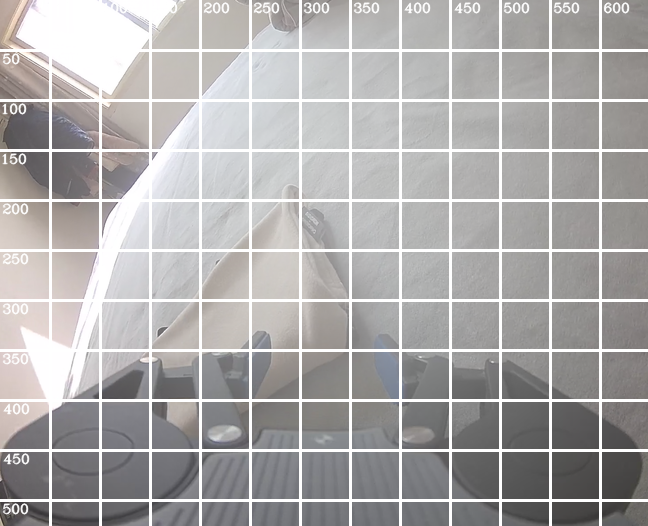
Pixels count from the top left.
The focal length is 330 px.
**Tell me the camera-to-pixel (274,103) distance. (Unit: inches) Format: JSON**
{"answer_in": 19.4}

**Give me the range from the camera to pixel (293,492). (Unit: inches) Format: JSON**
{"answer_in": 1.7}

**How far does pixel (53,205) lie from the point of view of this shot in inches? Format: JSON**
{"answer_in": 72.0}

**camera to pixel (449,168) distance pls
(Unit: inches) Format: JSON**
{"answer_in": 8.0}

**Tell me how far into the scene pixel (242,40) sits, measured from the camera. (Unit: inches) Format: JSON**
{"answer_in": 73.2}

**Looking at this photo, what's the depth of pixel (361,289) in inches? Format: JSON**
{"answer_in": 8.4}

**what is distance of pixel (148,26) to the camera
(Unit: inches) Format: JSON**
{"answer_in": 65.5}

